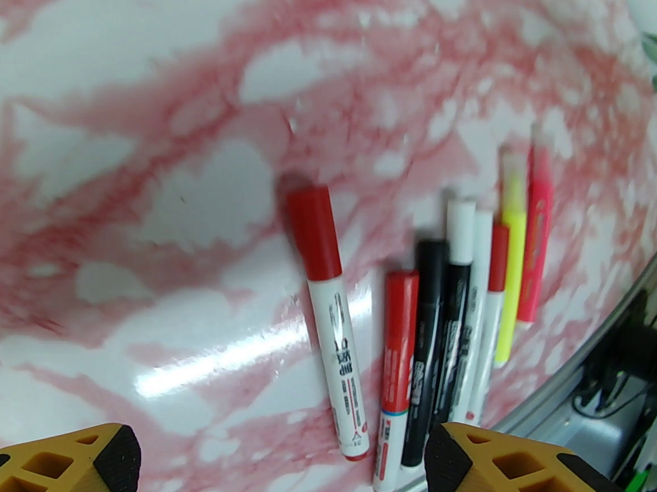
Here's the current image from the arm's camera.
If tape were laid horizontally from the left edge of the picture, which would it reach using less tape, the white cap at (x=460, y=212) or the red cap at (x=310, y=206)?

the red cap

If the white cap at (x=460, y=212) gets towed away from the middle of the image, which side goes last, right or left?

left

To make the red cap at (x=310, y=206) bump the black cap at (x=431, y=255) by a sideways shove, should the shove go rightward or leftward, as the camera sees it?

rightward

